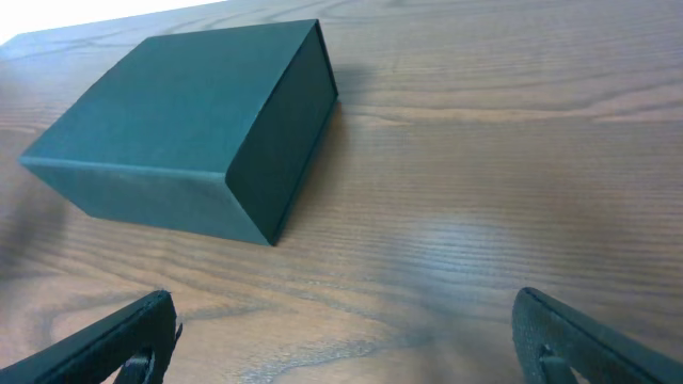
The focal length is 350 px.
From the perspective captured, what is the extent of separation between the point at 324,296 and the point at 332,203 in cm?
7.6

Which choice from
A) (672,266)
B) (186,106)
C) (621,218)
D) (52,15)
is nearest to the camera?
(672,266)

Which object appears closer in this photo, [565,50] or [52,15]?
[565,50]

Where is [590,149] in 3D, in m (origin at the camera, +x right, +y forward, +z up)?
(0.186, 0.253, 0.030)

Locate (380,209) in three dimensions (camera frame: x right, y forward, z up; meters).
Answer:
(0.032, 0.262, -0.014)

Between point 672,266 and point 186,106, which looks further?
point 186,106

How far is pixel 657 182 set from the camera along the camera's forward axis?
0.226 meters

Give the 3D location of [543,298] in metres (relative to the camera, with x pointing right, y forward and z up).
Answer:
(0.051, 0.085, -0.027)

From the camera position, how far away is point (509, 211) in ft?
0.776

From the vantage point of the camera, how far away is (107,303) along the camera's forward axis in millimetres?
264

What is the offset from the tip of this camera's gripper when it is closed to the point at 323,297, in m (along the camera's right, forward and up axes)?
(-0.009, 0.133, -0.035)

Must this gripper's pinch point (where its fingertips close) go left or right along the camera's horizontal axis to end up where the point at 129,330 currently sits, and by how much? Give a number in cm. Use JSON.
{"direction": "left", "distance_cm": 4.6}

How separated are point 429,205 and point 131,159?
0.683ft

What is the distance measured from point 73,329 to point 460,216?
297mm

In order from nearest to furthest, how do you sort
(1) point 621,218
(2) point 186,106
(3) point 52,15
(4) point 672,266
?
1. (4) point 672,266
2. (1) point 621,218
3. (2) point 186,106
4. (3) point 52,15

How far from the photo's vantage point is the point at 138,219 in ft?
0.972

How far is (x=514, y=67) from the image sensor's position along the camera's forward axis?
1.080ft

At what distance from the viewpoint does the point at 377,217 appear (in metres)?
0.258

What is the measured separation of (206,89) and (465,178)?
0.683 ft

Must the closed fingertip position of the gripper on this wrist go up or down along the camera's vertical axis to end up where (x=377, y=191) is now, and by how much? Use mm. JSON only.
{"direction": "up", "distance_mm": 34}

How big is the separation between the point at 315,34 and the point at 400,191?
14.9 cm

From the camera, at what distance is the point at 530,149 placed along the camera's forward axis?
26.5cm

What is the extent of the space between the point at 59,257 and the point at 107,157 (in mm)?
142

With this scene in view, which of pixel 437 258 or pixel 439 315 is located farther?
pixel 437 258

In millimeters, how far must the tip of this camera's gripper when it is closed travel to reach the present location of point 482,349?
134

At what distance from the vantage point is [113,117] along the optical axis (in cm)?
26.9

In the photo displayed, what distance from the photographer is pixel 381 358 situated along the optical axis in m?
0.197
